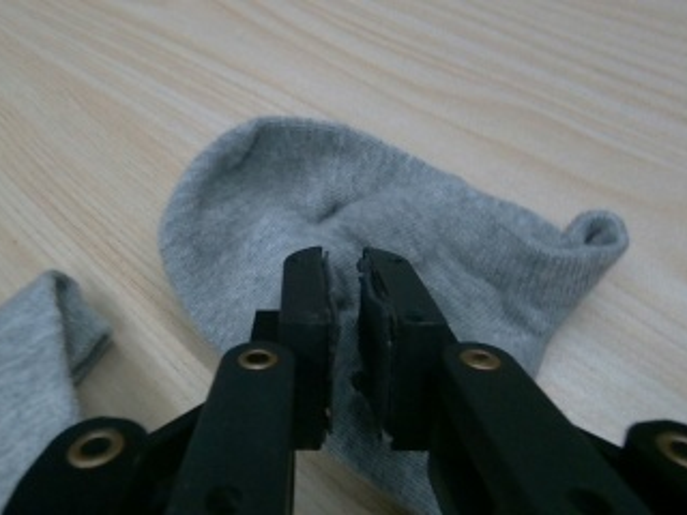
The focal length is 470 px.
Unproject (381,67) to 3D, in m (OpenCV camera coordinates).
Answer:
(0.013, -0.067, 0.165)

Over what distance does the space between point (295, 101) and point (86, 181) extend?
0.240 ft

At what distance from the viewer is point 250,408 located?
5.6 cm

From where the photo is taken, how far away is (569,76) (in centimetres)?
16.2

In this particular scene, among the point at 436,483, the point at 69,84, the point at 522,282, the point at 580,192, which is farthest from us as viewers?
the point at 69,84

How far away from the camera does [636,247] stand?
0.13 m

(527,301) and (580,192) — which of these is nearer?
(527,301)

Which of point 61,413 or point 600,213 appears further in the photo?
point 600,213

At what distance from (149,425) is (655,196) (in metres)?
0.15

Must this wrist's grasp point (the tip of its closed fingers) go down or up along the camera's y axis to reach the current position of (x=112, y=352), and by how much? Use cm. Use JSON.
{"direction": "down", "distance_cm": 1.9}

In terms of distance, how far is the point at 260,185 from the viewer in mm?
125

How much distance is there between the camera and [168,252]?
0.11 m

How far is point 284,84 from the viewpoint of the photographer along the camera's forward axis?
0.16 meters

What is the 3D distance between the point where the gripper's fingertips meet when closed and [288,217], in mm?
25

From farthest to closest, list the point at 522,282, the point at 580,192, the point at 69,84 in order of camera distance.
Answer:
the point at 69,84, the point at 580,192, the point at 522,282

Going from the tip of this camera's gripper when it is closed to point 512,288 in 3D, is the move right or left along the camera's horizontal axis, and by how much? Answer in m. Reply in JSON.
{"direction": "right", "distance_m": 0.039}

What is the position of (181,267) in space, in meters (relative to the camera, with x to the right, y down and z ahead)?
(-0.039, 0.002, 0.110)

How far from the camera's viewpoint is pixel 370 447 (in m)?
0.09

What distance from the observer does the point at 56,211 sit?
13.8 cm

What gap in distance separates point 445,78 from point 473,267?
80mm

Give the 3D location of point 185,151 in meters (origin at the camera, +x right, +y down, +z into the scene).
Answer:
(-0.052, -0.035, 0.148)

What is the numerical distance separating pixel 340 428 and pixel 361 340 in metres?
0.02

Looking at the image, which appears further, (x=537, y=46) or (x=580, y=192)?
(x=537, y=46)

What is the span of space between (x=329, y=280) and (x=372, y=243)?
22 mm

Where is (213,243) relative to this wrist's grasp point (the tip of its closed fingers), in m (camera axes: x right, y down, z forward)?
(-0.031, -0.010, 0.003)

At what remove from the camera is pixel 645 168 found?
0.470 ft

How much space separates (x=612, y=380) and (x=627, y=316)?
0.058ft
